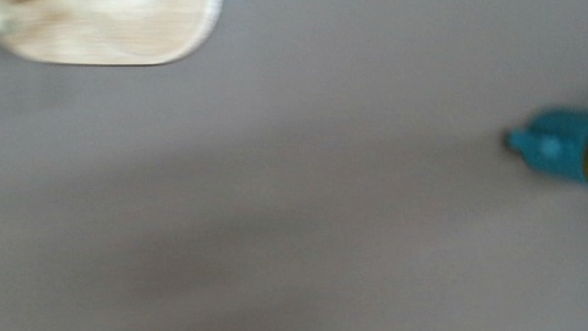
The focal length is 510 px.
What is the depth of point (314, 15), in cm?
49.9
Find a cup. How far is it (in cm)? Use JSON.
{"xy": [571, 148], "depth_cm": 49.6}
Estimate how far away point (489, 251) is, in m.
0.612
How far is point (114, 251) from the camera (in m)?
0.544
